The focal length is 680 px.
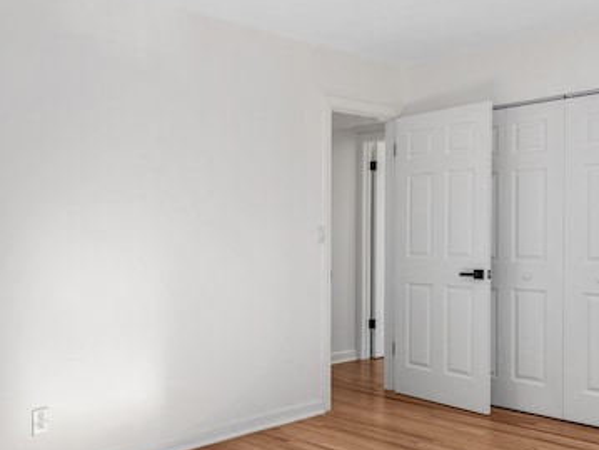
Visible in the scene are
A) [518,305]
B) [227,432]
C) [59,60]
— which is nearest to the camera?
[59,60]

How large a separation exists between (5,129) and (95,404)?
1.45 m

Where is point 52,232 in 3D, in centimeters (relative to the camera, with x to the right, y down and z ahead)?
(-121, 4, 326)

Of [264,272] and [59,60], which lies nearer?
[59,60]

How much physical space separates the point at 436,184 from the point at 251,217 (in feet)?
4.99

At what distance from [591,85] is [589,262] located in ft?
3.63

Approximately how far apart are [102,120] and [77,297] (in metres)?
0.92

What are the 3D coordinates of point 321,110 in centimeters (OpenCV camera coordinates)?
(14, -78, 471)

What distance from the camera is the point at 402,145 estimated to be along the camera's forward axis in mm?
5265

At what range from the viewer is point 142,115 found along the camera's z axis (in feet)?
12.0

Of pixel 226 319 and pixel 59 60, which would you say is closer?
pixel 59 60

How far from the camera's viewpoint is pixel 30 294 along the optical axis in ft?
10.4

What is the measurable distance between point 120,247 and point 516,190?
278cm

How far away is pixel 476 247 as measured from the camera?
480cm

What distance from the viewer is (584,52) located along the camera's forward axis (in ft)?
14.8

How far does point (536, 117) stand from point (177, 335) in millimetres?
2803

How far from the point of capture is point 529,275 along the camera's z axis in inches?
190

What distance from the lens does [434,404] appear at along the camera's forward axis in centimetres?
500

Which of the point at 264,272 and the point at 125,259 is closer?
the point at 125,259

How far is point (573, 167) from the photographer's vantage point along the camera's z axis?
4.61 m

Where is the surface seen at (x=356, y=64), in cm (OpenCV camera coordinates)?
(40, -116, 499)

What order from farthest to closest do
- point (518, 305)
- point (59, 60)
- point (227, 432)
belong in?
1. point (518, 305)
2. point (227, 432)
3. point (59, 60)

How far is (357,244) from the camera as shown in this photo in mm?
6622
